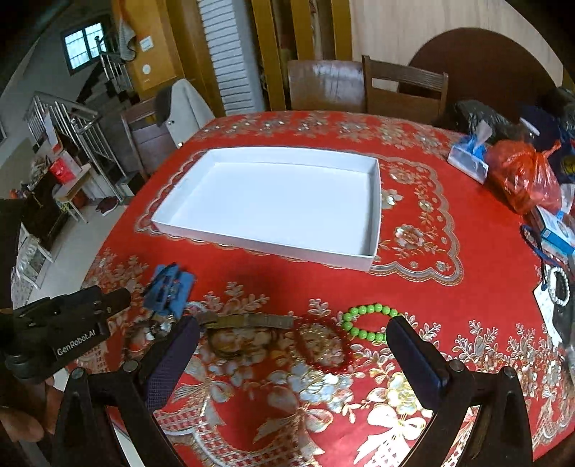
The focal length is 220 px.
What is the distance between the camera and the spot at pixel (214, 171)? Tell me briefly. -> Around 16.3 inches.
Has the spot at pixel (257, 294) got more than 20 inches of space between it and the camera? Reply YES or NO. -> NO
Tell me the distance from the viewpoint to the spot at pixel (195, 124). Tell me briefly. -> Roughly 30.6 inches from the viewpoint.
